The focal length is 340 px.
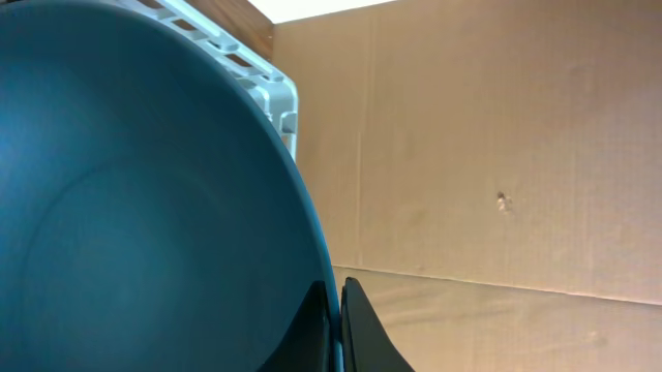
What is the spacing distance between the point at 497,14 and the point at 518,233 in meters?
0.293

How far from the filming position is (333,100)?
541mm

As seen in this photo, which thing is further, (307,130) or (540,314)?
(307,130)

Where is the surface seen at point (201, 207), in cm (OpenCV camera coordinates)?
(-4.9, 0.9, 13.1)

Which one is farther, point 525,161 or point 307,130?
point 307,130

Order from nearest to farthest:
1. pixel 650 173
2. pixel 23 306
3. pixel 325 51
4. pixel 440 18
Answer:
pixel 23 306 < pixel 650 173 < pixel 440 18 < pixel 325 51

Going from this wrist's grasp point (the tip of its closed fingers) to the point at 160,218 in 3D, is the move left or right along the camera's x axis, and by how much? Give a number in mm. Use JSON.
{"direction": "left", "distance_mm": 68}

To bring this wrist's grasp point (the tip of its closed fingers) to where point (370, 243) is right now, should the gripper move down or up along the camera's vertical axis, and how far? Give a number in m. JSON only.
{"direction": "down", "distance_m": 0.054}

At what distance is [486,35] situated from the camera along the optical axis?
1.487 ft

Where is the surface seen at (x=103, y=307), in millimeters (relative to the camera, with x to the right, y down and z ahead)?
(-94, 52, 140)

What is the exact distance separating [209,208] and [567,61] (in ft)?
1.556

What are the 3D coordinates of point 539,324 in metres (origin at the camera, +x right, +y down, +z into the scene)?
(0.264, 0.175, 0.414)

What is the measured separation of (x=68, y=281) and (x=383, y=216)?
0.406 metres

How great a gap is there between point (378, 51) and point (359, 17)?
6.9 centimetres

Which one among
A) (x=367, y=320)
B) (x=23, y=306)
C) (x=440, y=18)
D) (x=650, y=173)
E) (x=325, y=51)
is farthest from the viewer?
(x=325, y=51)

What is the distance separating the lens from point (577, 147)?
0.405 m

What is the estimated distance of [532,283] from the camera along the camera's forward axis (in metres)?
0.419

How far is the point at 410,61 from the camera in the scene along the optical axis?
19.46 inches

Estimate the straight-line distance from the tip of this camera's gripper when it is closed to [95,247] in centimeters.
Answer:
10.8

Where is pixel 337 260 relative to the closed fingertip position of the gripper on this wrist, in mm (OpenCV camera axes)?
(16, 84, 429)

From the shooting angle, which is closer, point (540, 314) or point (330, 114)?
point (540, 314)

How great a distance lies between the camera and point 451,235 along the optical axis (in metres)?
0.459

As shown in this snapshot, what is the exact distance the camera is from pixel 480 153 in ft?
1.472

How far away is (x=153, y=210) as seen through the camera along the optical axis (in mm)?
136

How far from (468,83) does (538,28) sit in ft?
0.344

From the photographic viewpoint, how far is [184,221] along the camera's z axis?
0.438 feet

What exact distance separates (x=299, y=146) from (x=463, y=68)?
273mm
